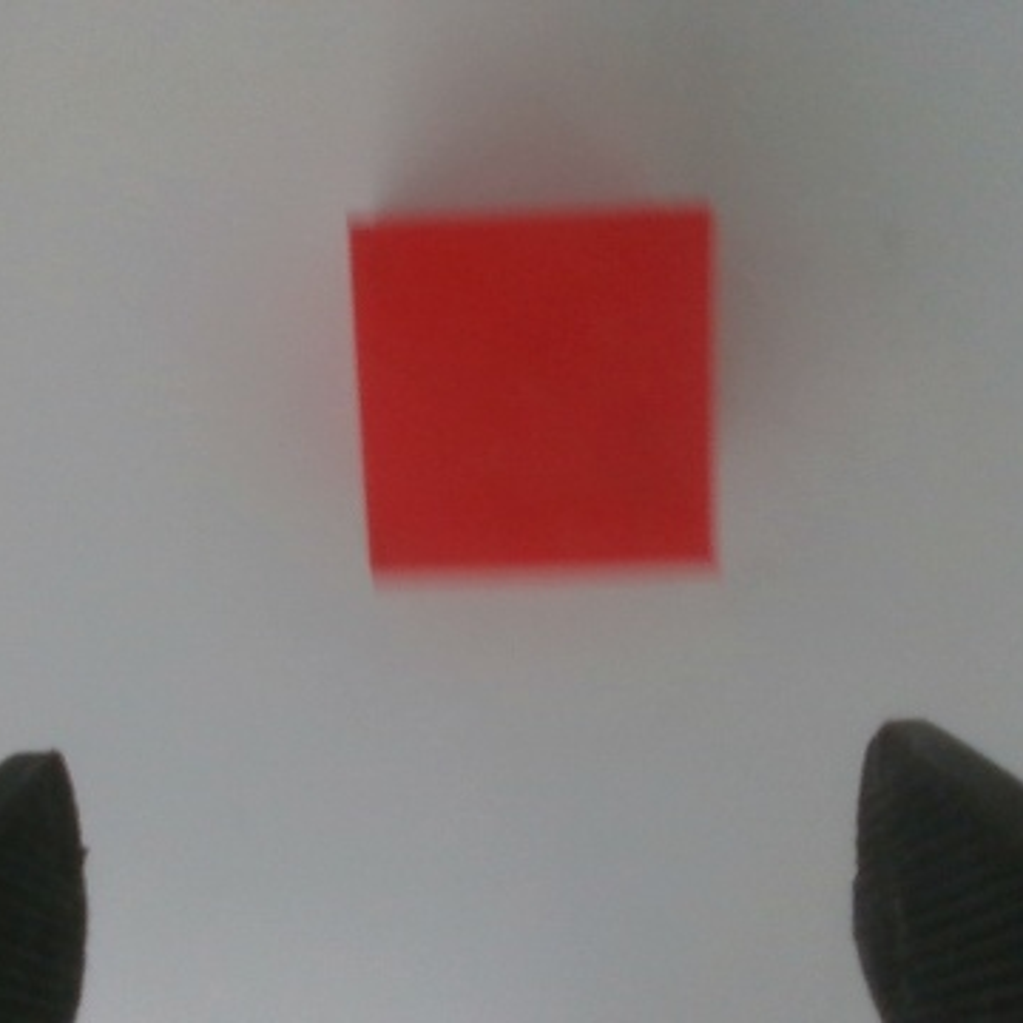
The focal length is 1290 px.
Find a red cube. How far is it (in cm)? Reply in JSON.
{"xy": [535, 316], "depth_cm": 16.9}
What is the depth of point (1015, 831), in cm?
9.3
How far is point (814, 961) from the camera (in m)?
0.242
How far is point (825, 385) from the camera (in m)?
0.222
